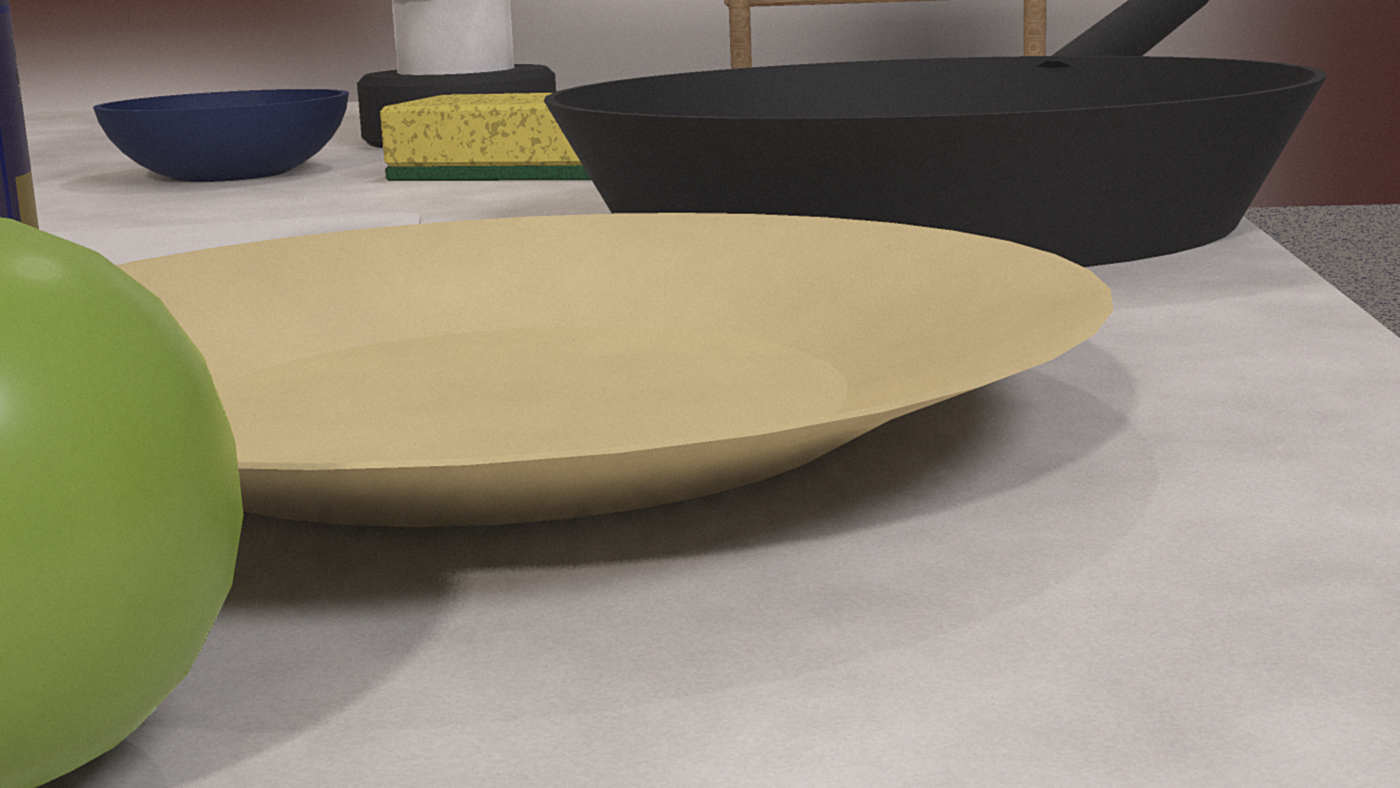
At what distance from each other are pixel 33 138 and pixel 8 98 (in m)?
0.694

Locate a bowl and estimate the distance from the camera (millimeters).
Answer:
[224, 131], 727 millimeters

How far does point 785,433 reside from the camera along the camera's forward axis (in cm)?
23.8

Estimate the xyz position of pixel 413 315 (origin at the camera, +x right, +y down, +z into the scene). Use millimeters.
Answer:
(-66, -18, 402)

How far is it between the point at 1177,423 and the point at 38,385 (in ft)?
0.701

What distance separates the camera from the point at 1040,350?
280 millimetres

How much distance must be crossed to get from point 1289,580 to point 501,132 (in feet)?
1.702

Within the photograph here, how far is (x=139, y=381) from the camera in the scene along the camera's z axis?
0.176 m

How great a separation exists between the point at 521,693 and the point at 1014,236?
0.282 metres

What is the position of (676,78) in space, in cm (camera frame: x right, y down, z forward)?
(-0.9, -11.4, 63.5)

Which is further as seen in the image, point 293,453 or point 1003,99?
point 1003,99

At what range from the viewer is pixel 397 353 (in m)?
0.378

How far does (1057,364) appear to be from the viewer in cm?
36.7

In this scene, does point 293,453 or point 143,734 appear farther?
point 293,453

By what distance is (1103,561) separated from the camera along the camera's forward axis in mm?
250

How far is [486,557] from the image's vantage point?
262 millimetres

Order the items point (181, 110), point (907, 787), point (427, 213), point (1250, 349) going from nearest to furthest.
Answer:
point (907, 787), point (1250, 349), point (427, 213), point (181, 110)

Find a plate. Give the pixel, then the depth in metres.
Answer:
(594, 354), 0.370 metres

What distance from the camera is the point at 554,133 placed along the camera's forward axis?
70.8 cm
